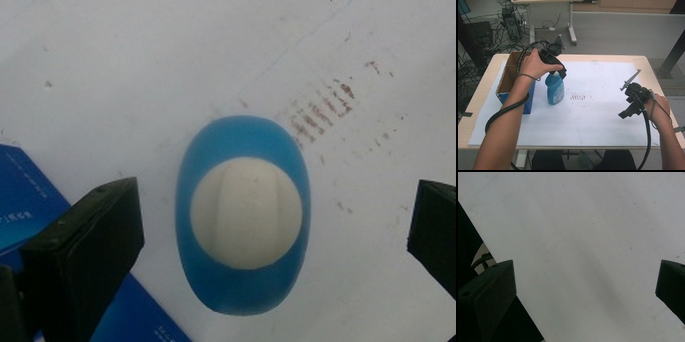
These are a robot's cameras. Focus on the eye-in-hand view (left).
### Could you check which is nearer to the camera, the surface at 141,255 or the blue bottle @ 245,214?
the blue bottle @ 245,214

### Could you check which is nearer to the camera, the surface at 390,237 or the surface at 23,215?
the surface at 23,215

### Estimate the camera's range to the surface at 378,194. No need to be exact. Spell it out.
two hundred seventy-five millimetres

